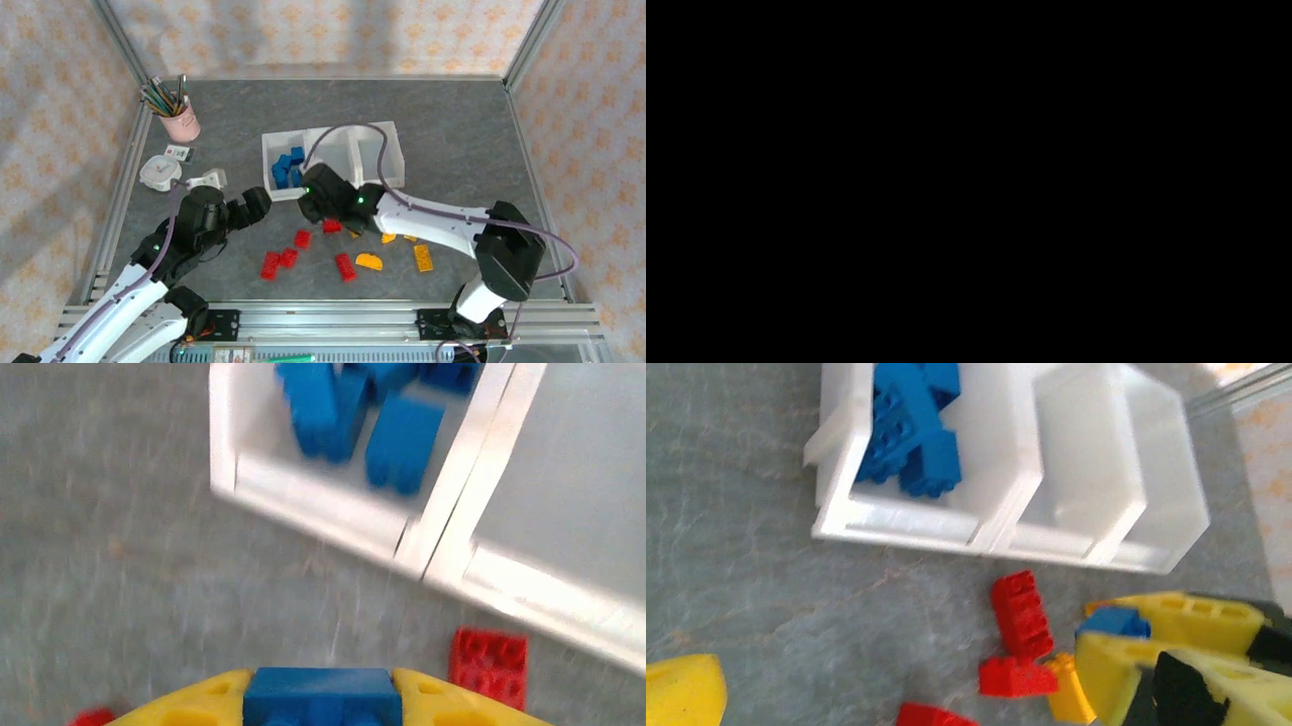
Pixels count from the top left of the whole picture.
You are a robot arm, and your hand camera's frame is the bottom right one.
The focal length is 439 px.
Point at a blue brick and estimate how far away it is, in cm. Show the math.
Location: (1112, 624)
Opposite edges: (1084, 621), (1149, 623)
Size in the image = √((1149 − 1084)² + (623 − 621)²) = 65 px
Actual size ≈ 3.0 cm
Depth = focal length × actual size ÷ size in the image = 439 × 3.0 ÷ 65 = 20.3 cm
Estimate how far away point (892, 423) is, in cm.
23.5
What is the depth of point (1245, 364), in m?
0.770
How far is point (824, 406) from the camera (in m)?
0.279
